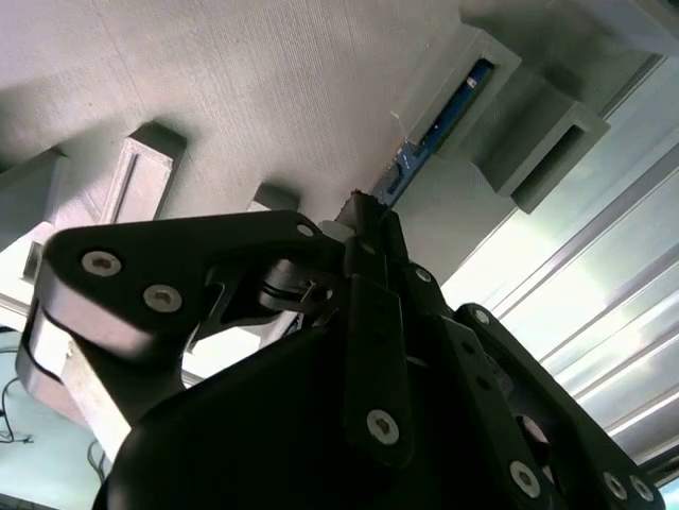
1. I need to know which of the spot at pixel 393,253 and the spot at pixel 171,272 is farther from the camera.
spot at pixel 393,253
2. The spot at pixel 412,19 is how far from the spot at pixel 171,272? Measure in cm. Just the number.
10.7
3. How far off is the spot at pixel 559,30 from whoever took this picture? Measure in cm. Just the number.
13.1
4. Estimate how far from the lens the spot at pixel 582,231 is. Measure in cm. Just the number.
17.7
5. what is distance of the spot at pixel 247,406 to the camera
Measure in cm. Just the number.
6.6
